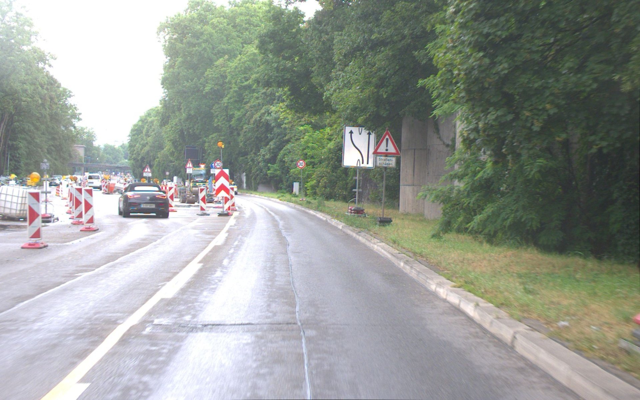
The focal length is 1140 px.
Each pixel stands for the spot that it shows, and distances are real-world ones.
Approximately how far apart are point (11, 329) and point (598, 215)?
51.6 ft

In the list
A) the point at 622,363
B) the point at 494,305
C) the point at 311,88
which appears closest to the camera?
the point at 622,363

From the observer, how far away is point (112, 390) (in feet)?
26.6

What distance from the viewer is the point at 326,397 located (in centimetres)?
799

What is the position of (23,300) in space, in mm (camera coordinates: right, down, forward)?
(-3590, 1264, 13940)

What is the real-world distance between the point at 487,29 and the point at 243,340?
786 cm

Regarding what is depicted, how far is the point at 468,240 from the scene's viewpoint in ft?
79.6

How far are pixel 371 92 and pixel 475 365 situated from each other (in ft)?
110

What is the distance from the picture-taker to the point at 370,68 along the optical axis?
46734mm

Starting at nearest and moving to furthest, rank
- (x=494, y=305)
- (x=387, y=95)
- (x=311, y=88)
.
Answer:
1. (x=494, y=305)
2. (x=387, y=95)
3. (x=311, y=88)

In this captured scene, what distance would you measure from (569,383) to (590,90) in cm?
871

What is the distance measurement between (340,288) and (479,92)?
386 cm

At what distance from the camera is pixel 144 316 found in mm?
12444

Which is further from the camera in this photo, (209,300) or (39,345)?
(209,300)

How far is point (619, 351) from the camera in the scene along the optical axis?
9016 millimetres

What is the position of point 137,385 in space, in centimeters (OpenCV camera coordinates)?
(-132, 138, 838)

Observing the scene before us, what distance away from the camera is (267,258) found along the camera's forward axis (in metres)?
21.5

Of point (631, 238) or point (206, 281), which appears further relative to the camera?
point (631, 238)

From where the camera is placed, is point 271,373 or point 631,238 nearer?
point 271,373

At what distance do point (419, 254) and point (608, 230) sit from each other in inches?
204

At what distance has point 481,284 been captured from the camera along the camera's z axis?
14905 mm

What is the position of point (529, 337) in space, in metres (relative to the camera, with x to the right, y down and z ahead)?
(1.86, 1.23, 10.04)

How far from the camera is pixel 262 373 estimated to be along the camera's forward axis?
8878mm
